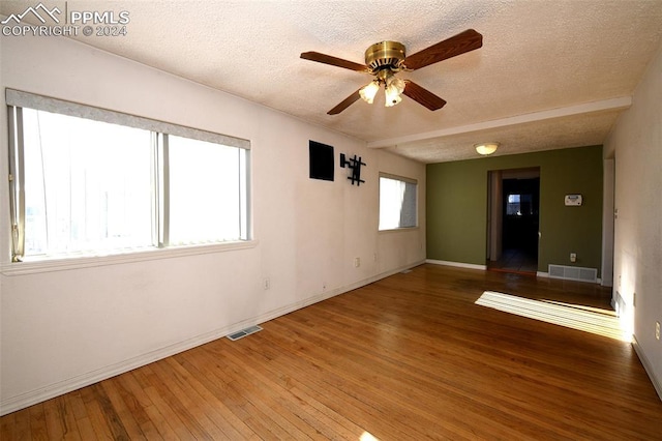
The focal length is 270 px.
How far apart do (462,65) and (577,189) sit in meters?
4.70

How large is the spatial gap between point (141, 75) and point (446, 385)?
3496mm

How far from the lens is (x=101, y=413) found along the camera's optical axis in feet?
5.88

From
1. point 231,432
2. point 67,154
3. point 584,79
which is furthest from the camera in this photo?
point 584,79

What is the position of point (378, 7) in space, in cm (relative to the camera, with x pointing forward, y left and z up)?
(165, -28, 128)

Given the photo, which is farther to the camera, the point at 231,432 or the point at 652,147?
the point at 652,147

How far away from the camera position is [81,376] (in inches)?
79.9

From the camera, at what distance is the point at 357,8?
5.43 ft

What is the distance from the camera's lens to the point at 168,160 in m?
2.53

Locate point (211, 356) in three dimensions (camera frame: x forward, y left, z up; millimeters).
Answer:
(2490, 1088, -1238)

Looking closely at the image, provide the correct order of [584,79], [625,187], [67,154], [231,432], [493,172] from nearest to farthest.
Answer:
1. [231,432]
2. [67,154]
3. [584,79]
4. [625,187]
5. [493,172]

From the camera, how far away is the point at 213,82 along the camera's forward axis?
2.63 m

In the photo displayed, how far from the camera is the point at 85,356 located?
205 cm

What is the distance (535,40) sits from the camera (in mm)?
1949

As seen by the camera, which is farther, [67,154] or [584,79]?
[584,79]

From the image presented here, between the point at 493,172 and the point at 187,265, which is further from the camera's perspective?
the point at 493,172

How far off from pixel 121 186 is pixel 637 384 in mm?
4352

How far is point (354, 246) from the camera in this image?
15.2 ft

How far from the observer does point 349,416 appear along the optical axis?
1.77 meters

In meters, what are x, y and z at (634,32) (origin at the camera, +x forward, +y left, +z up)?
(1.85, -2.05, 1.27)

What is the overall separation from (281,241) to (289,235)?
138mm

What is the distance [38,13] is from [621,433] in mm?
4335

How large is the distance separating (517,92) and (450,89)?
2.36ft
